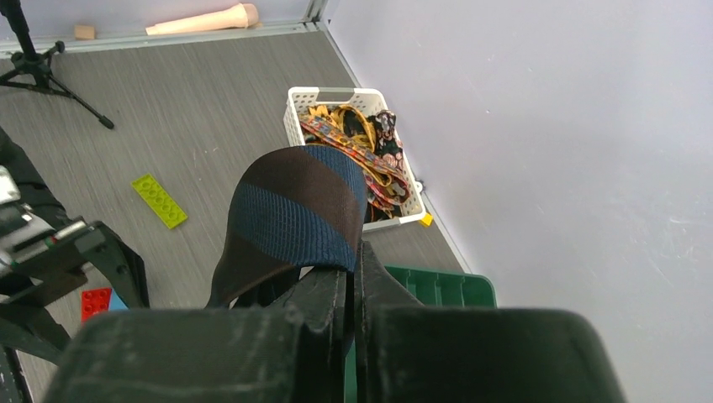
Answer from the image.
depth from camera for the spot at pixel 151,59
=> Close to 68 cm.
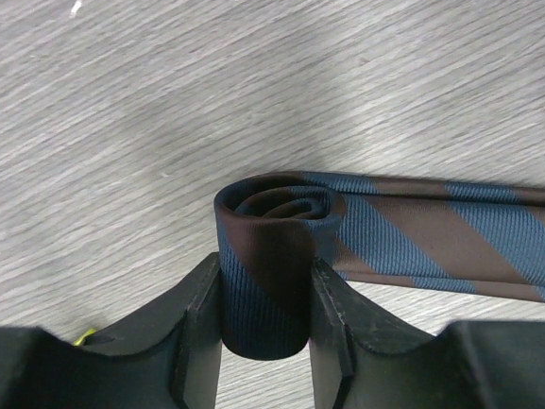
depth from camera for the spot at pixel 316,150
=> Close to 17 cm.
